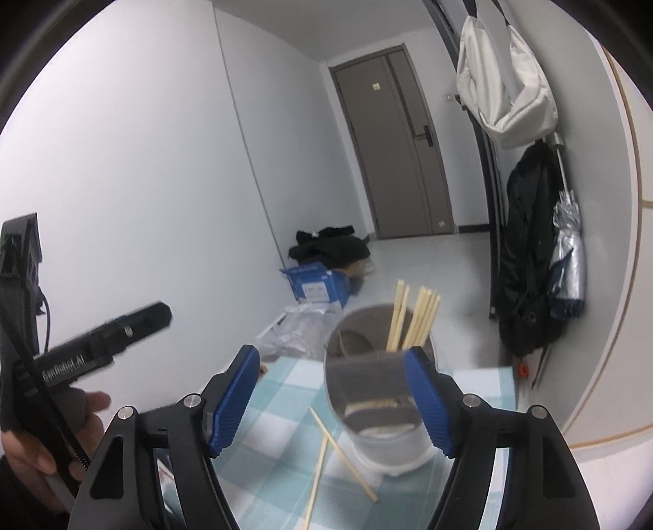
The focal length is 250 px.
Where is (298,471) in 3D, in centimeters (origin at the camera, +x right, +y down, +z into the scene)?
(-4.7, 24.9, 26.2)

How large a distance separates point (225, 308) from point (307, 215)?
916 millimetres

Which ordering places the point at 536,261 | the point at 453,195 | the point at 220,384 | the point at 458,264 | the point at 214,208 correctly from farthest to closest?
the point at 453,195, the point at 458,264, the point at 214,208, the point at 536,261, the point at 220,384

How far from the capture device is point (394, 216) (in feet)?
8.240

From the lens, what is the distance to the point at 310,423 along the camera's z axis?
0.339m

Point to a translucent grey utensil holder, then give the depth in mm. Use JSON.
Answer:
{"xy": [367, 387], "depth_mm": 252}

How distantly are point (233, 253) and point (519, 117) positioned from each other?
1.223m

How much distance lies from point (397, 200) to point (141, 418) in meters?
2.616

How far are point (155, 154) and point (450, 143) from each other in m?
2.270

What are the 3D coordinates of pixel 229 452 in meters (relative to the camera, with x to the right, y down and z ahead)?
(-0.162, 0.265, 0.302)

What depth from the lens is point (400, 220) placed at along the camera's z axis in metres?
2.507

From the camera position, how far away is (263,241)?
1.357m

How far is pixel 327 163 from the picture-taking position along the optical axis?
2.031 metres

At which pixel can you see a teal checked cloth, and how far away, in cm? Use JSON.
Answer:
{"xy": [282, 391], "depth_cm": 41.4}

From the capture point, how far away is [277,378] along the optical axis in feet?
1.480

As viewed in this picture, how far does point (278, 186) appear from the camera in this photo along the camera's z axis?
1.480 meters

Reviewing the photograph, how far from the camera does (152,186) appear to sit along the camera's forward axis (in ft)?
2.589

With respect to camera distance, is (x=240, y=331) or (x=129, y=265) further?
(x=240, y=331)

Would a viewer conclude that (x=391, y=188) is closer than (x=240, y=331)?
No
